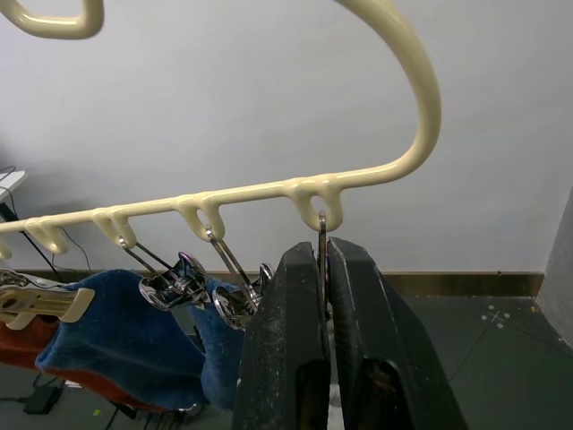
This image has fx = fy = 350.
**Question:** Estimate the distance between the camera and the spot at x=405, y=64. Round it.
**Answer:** 8 cm

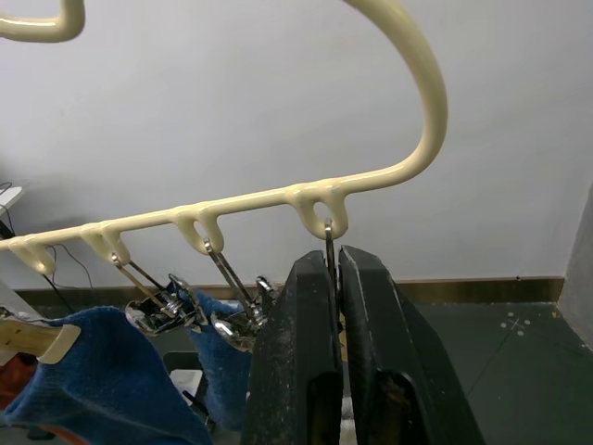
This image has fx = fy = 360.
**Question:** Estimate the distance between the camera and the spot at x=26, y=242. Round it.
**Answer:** 17 cm

